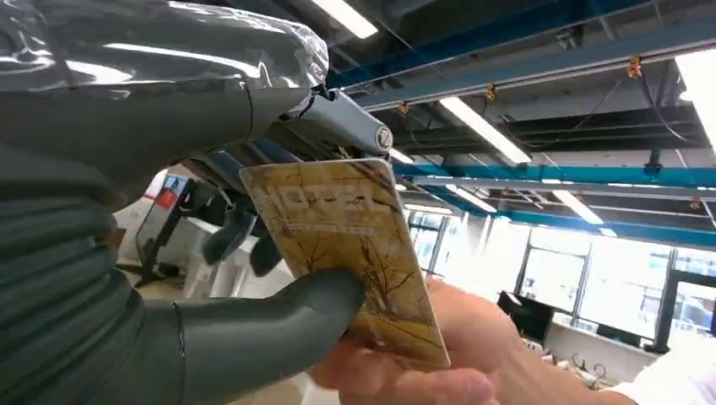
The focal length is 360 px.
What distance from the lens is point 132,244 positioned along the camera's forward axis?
58.18 inches

